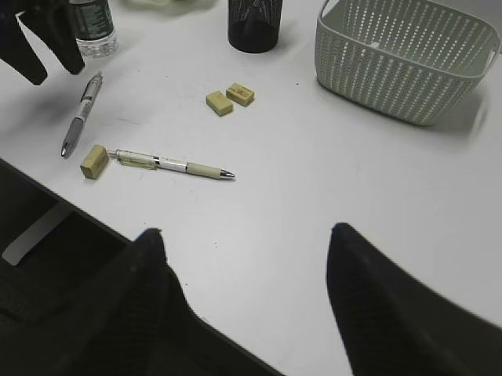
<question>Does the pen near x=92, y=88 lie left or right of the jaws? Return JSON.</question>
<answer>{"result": "left"}</answer>
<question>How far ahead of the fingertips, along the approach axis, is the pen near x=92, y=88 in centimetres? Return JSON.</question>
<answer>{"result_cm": 40}</answer>
